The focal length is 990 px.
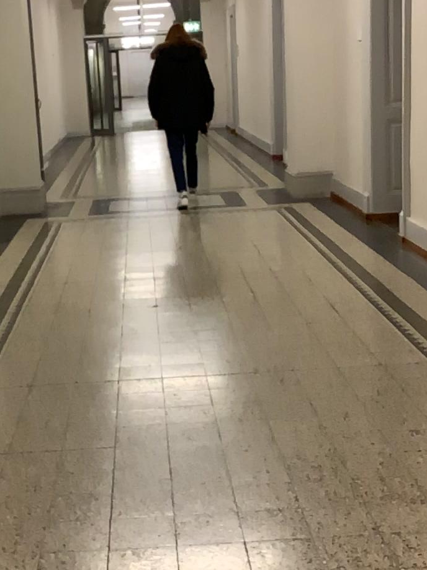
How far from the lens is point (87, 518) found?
123 inches

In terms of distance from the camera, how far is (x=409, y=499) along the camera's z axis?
3.15m

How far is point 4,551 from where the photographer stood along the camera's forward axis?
2936mm

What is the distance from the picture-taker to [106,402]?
4.17m

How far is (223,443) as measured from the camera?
3665 millimetres
